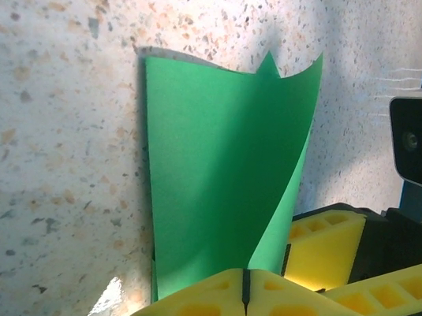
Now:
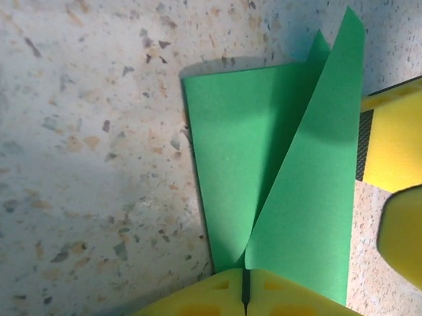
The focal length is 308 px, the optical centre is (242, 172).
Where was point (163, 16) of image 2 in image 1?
out of view
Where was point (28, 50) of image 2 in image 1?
out of view
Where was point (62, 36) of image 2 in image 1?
out of view
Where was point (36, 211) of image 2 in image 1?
out of view
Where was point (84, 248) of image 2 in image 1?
out of view
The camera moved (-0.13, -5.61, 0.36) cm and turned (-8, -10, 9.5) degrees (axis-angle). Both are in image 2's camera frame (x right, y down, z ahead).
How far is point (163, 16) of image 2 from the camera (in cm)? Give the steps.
Match in image 1: out of view, so can't triangulate
Estimated depth: about 6.7 cm
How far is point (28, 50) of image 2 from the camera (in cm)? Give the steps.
Match in image 1: out of view, so can't triangulate
Estimated depth: about 5.1 cm
